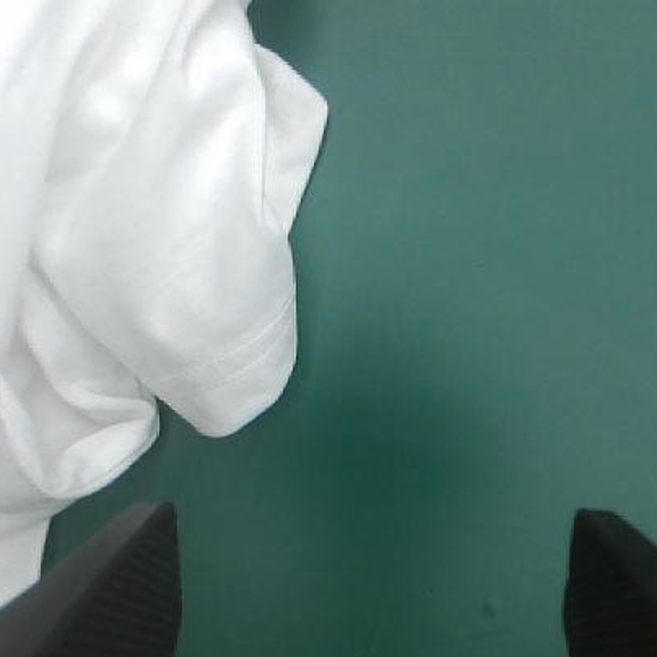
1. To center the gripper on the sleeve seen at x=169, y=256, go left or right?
Left.
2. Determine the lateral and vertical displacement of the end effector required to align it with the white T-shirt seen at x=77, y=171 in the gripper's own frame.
8.6 cm to the left / 3.9 cm up.
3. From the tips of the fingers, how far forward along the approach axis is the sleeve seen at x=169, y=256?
12.7 cm.
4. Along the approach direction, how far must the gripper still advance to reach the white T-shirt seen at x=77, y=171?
13.5 cm.
